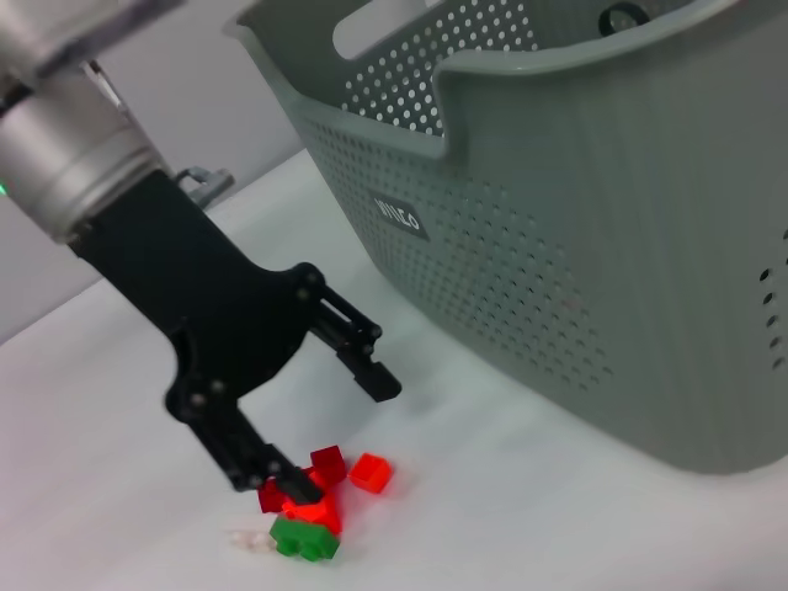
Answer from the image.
How much jaw opening does the small red cube at x=369, y=470 require?
Options: 2.0cm | 3.1cm
Answer:
2.0cm
What's the camera's distance to the red blocks at x=309, y=511?
Options: 128.9cm | 36.9cm | 56.0cm | 84.9cm
Answer:
36.9cm
